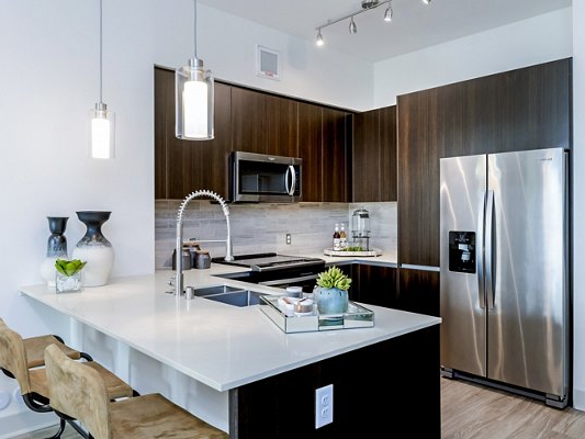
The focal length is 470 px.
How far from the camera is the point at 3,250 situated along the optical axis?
2.60 metres

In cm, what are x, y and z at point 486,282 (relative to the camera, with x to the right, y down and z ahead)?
(134, 44, 322)

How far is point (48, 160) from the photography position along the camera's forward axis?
275 centimetres

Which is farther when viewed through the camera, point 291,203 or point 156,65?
point 291,203

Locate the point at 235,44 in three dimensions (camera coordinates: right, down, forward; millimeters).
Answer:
(-454, -1393, 3706)

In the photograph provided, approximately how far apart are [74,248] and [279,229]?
6.80 feet

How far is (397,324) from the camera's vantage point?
1.77 meters

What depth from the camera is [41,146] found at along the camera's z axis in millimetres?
2719

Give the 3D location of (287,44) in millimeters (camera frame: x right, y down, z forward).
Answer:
(-48, -1534, 4082)

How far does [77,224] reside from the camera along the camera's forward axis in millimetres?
2856

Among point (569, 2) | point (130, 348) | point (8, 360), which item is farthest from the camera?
point (569, 2)

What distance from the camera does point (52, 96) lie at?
2.77 metres

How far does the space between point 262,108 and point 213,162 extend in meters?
0.71

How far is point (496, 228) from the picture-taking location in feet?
10.4

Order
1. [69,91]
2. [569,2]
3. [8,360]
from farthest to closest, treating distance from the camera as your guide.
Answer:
[569,2] → [69,91] → [8,360]

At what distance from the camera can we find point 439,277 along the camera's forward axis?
354cm

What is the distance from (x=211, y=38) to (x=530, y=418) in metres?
3.39

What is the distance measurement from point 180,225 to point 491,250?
212cm

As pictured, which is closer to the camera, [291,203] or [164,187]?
[164,187]

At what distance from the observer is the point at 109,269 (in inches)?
106

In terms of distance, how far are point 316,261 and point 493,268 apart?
1.33m

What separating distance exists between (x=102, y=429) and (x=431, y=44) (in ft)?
13.9
